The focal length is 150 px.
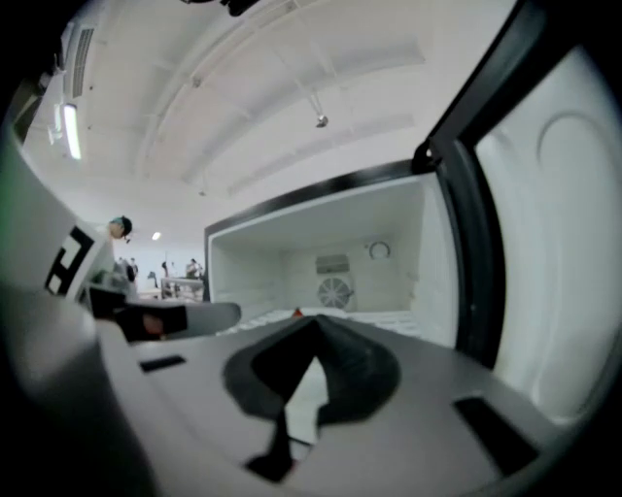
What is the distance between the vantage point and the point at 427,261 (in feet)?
0.495

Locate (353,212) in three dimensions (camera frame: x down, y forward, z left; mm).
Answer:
(-43, 187, -51)

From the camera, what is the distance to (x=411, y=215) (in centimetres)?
17.3

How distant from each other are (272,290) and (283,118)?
9.078ft

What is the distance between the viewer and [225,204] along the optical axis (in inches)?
132.60

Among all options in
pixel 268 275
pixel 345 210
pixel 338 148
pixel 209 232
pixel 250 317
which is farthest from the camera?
pixel 338 148

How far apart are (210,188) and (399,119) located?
14.643ft

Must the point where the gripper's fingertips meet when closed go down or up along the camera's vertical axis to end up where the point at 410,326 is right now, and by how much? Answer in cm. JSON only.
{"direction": "down", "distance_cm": 8.0}

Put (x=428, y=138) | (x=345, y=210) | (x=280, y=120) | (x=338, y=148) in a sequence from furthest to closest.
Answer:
(x=338, y=148) → (x=280, y=120) → (x=345, y=210) → (x=428, y=138)

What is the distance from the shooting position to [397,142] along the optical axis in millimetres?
2255

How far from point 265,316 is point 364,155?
3.068m

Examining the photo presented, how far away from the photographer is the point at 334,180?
0.157 metres

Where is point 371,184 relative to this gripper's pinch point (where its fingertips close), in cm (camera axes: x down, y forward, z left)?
(-11.5, 3.4, -6.7)

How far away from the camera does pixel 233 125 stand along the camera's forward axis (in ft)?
6.410

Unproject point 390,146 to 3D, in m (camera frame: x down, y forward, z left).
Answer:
(-1.901, 2.318, -1.457)

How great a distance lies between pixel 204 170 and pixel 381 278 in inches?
160.78

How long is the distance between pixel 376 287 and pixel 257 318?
0.957 feet

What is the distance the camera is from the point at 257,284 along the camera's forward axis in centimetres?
34.6

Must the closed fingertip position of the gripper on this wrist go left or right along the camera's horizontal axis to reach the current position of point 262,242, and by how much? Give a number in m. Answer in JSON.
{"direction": "left", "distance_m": 0.102}

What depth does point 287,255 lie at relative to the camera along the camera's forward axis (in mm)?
418

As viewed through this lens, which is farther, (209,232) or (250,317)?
(250,317)

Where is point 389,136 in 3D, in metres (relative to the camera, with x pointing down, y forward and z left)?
(-2.121, 2.291, -1.462)

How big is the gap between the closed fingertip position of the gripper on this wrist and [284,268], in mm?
326

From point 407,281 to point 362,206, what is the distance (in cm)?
19.7

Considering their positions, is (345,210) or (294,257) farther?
(294,257)

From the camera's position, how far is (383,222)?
0.230 m
